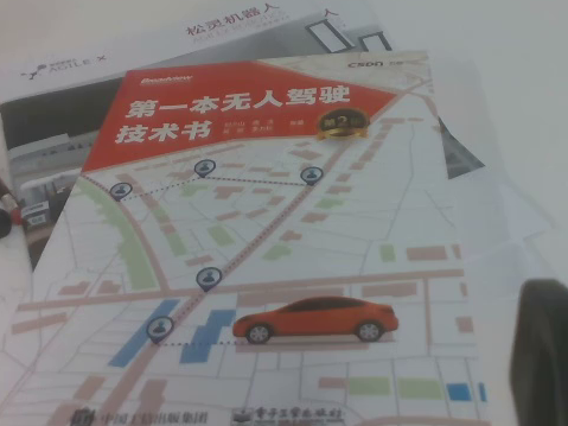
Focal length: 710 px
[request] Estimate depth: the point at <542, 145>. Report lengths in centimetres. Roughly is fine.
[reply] 35
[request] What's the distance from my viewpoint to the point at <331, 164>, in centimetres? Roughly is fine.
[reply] 33
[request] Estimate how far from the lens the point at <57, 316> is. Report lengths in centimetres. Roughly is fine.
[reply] 28
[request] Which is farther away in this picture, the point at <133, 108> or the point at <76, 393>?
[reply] point at <133, 108>
